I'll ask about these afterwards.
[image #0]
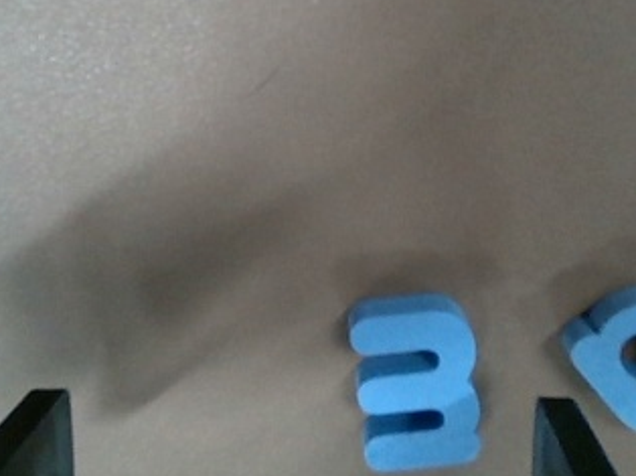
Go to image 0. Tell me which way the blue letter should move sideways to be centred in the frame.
Left.
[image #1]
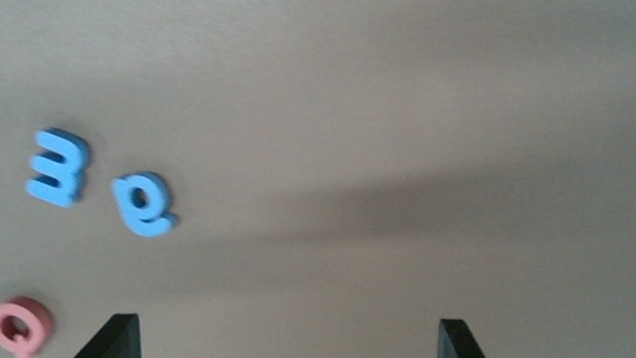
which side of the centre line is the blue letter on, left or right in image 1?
Left.
